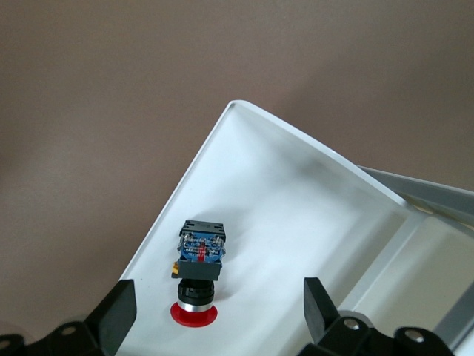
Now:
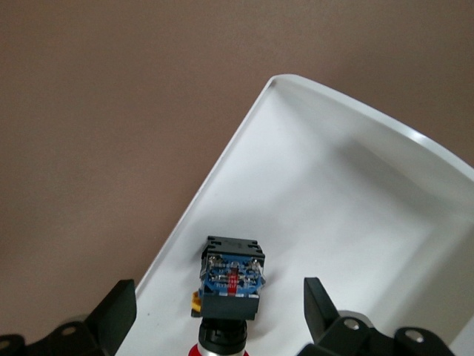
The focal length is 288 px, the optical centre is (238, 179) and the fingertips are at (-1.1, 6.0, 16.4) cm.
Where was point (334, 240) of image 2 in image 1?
[283, 224]
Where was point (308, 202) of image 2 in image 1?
[262, 194]
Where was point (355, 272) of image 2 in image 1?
[301, 247]
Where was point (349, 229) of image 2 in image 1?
[296, 215]
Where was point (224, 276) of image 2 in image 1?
[194, 248]
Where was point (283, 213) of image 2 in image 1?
[243, 203]
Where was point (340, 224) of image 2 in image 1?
[288, 211]
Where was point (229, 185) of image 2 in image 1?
[200, 181]
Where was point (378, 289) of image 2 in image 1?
[320, 259]
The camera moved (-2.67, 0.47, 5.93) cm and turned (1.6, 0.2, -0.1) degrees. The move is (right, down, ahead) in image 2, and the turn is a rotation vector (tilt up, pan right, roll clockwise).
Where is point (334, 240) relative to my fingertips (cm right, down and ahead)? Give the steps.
Match in image 1: (283, 224)
Lens distortion: small
With the camera's turn undone = (283, 224) rotated by (-1.6, -0.2, 0.1) degrees = (282, 232)
Parallax in x = 282 − 334 = -52 px
Pixels from centre = 282 − 238 = 44 px
Depth = (focal length × move right − pixels from centre × move ahead) / parallax = (288 × (-2.67) − 44 × 5.93) / (-52) = (-768.96 − 260.92) / (-52) = -1029.88 / (-52) = 19.8 cm
Right of the camera = (x − centre x) × depth / focal length = (334 − 238) × 19.8 / 288 = 6.6 cm
Down from the camera = (y − centre y) × depth / focal length = (240 − 179) × 19.8 / 288 = 4.2 cm
Offset = (right, down, depth) − fingertips = (6.6, 4.2, 19.8) − (-1.1, 6.0, 16.4) = (7.7, -1.8, 3.4) cm
Between the fingers? no
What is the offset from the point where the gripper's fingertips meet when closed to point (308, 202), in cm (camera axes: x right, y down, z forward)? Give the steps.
Match in image 1: (262, 194)
Lens distortion: small
With the camera's turn undone = (262, 194) rotated by (-1.6, -0.2, 0.1) degrees = (261, 202)
Parallax in x = 261 − 308 = -47 px
Pixels from centre = 261 − 238 = 23 px
Depth = (focal length × move right − pixels from centre × move ahead) / parallax = (288 × (-2.67) − 23 × 5.93) / (-47) = (-768.96 − 136.39) / (-47) = -905.35 / (-47) = 19.3 cm
Right of the camera = (x − centre x) × depth / focal length = (308 − 238) × 19.3 / 288 = 4.7 cm
Down from the camera = (y − centre y) × depth / focal length = (202 − 179) × 19.3 / 288 = 1.5 cm
Offset = (right, down, depth) − fingertips = (4.7, 1.5, 19.3) − (-1.1, 6.0, 16.4) = (5.8, -4.5, 2.9) cm
Between the fingers? no
